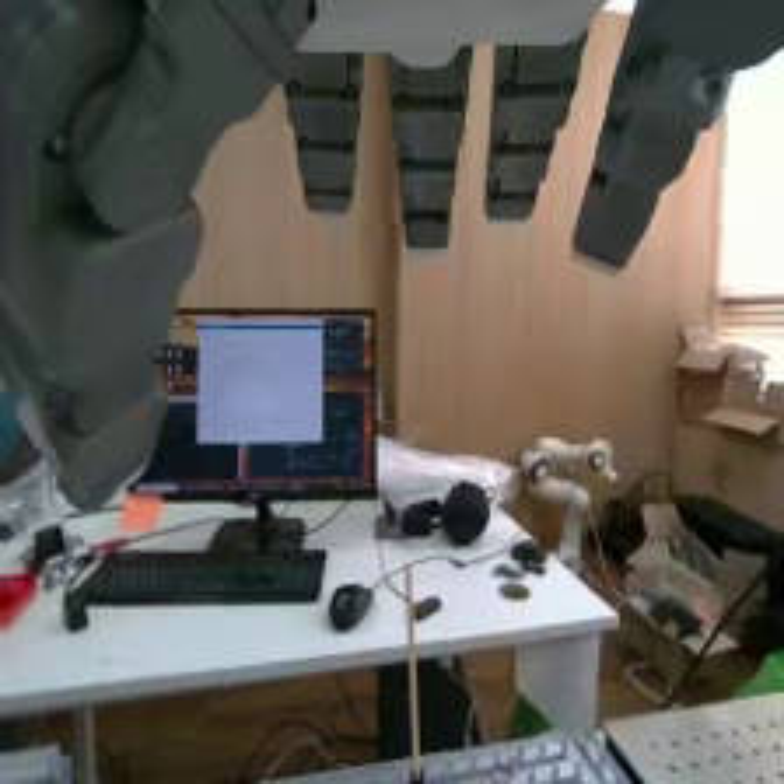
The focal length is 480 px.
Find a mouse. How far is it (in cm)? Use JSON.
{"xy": [348, 607], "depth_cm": 78.4}
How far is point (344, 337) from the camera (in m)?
1.071
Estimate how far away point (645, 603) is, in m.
2.006
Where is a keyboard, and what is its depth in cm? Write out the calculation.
Position in the image: (127, 579)
Opposite edges: (92, 577), (320, 577)
Size in the image = 320 - 92 = 228 px
Actual size ≈ 42.1 cm
Distance = focal length · actual size / size in the image = 480 · 42.1 / 228 = 88.6 cm
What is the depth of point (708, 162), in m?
3.066
